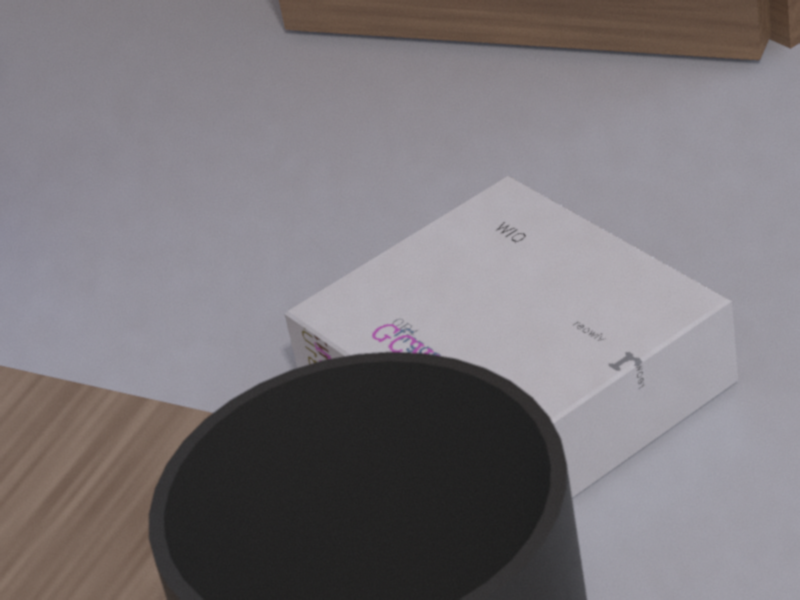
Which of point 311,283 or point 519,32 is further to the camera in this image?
point 519,32

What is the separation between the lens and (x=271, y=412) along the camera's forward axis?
0.442 meters

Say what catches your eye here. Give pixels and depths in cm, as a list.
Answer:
- box [539,320]: 54.3 cm

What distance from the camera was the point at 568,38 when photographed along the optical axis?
68.4cm

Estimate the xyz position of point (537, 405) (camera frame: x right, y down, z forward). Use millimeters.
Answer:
(26, 20, 422)

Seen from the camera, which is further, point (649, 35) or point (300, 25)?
point (300, 25)

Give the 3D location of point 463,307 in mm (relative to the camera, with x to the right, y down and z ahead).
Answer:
(16, 2, 552)

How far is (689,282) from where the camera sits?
545 millimetres

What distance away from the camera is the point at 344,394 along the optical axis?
1.462ft

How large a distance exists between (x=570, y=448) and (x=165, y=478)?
0.131 meters

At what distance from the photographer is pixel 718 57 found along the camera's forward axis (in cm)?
66.9

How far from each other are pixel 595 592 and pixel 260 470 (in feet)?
0.327

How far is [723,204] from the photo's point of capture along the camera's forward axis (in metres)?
0.615

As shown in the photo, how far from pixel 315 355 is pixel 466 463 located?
116mm

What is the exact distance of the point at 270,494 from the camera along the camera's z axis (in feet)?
1.484

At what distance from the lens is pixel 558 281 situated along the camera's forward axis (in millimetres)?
554

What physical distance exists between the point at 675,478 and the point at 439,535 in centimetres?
8.6

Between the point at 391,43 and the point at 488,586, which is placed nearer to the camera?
the point at 488,586
